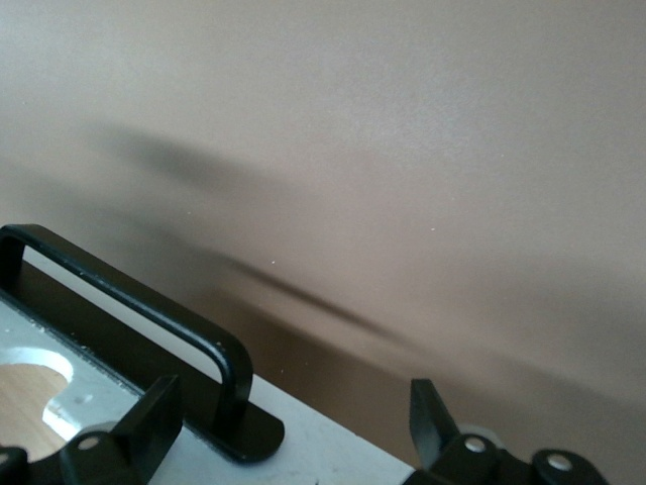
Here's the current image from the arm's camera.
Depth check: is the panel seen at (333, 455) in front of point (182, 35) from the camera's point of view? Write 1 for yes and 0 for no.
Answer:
1
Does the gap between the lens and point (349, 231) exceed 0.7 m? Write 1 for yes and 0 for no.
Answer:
0
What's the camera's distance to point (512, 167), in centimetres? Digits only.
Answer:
24.0
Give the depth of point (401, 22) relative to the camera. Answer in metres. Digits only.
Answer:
0.256
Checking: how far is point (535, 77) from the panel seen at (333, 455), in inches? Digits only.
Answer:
9.1
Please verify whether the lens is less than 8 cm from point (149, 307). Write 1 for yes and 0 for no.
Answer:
0
